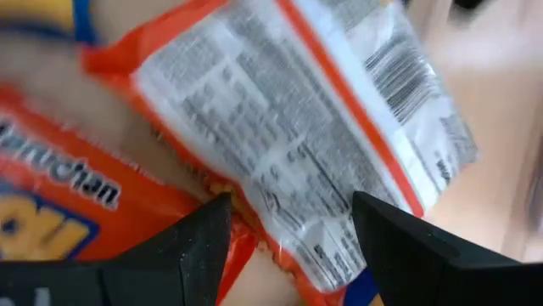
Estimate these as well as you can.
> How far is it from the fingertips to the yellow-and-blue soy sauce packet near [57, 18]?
11.2 centimetres
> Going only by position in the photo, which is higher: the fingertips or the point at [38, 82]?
the point at [38, 82]
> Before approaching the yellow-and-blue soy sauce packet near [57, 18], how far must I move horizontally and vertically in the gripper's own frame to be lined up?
left 8.8 centimetres, then up 6.8 centimetres
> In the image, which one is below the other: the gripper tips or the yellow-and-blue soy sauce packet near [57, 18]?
the gripper tips
